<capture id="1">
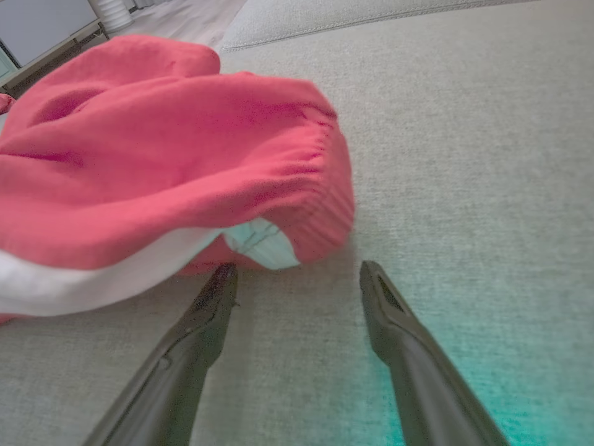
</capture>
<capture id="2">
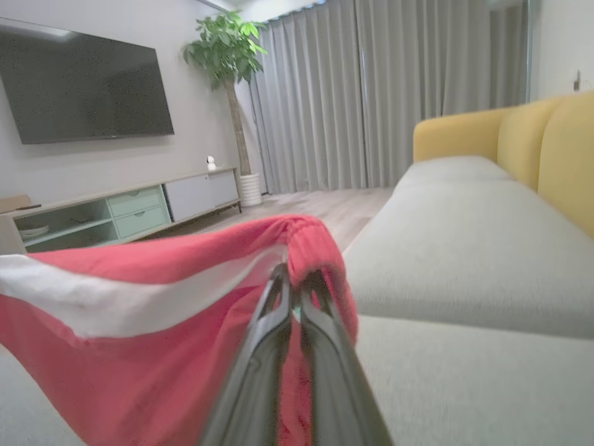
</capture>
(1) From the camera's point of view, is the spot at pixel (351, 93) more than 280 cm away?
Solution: Yes
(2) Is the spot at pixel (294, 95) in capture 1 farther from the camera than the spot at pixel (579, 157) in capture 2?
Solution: No
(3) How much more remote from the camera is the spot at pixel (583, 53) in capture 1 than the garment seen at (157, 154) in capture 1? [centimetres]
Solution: Approximately 6 cm
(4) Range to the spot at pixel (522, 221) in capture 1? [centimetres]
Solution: Approximately 11 cm
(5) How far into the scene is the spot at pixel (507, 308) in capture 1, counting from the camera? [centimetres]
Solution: Approximately 9 cm
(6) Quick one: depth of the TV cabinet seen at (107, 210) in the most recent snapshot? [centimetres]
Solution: Approximately 202 cm
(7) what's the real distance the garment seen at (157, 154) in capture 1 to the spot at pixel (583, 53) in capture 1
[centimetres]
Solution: Approximately 23 cm
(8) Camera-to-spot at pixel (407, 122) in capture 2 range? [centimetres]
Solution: Approximately 344 cm
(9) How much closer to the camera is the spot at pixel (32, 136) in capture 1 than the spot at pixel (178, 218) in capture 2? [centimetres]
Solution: 242 cm
